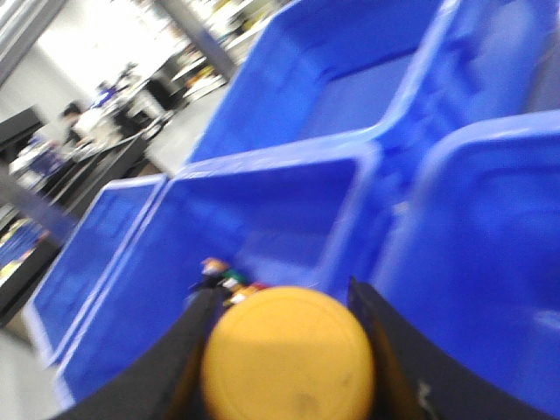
the spot at pixel [40, 339] compared to the spot at pixel [244, 347], nearer - the spot at pixel [244, 347]
the spot at pixel [501, 353] depth from viewpoint - 30.8 centimeters
the spot at pixel [497, 301] distance from viewpoint - 30.6 centimeters
